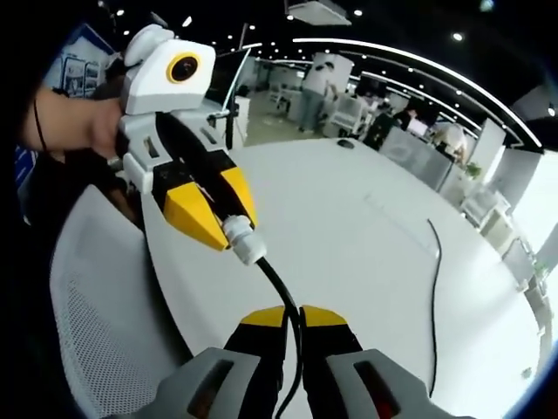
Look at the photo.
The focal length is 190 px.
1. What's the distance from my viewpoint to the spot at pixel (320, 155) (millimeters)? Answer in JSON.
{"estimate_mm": 727}
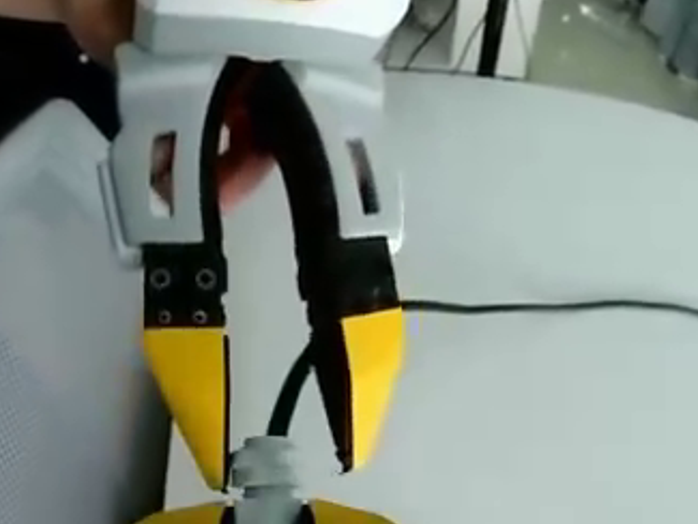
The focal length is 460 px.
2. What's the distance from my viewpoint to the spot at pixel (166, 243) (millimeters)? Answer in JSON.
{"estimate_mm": 112}
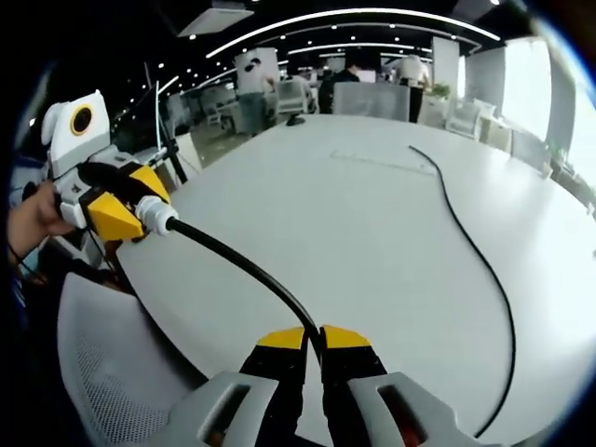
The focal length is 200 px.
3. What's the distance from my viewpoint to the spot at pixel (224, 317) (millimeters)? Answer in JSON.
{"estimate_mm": 231}
